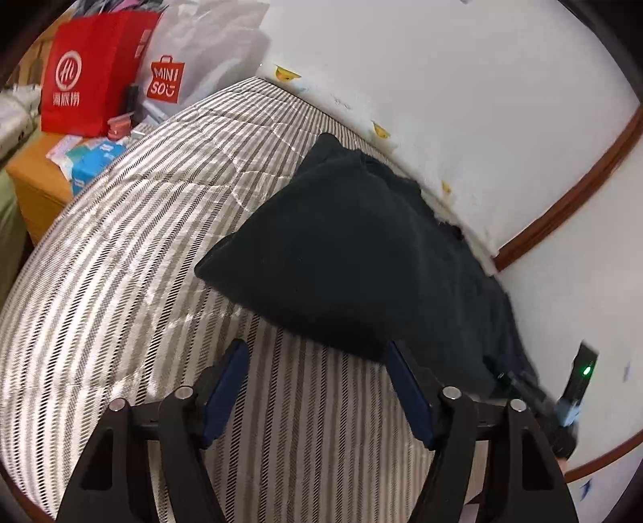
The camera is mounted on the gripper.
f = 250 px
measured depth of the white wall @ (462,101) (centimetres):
40.8
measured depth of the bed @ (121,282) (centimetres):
9.6
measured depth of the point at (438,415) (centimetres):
6.4
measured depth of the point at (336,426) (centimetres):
12.4
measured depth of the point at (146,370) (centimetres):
8.6
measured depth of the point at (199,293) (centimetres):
12.1
